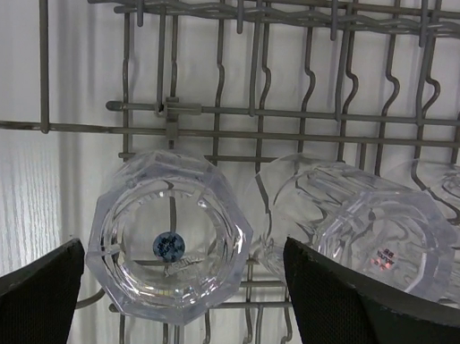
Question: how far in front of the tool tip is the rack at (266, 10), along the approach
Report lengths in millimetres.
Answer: 150 millimetres or so.

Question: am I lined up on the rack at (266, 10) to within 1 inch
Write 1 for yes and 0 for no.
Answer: 0

